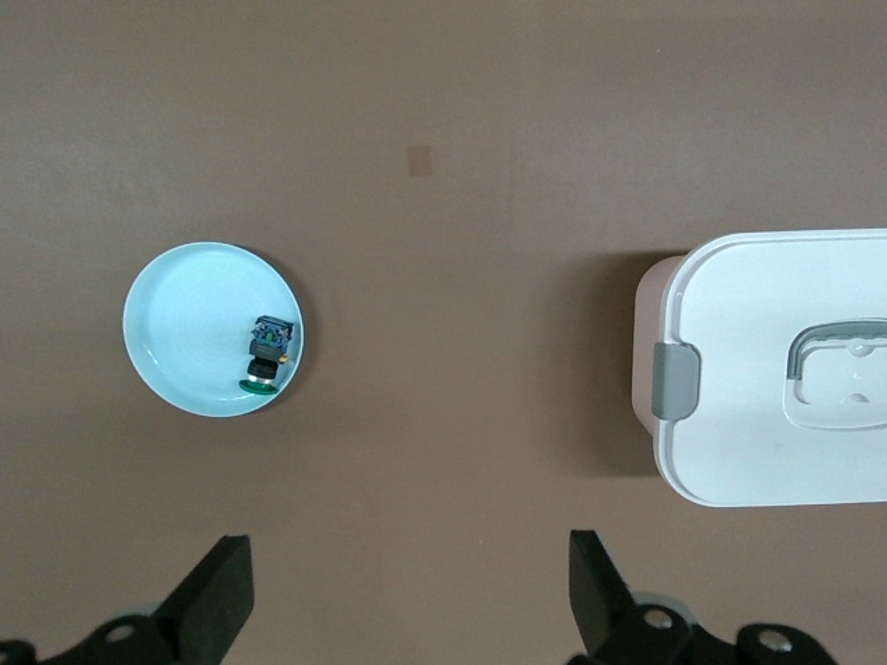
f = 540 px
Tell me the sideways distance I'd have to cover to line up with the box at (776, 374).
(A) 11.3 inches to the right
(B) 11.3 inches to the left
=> A
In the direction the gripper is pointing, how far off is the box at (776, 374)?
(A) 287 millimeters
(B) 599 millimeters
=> A
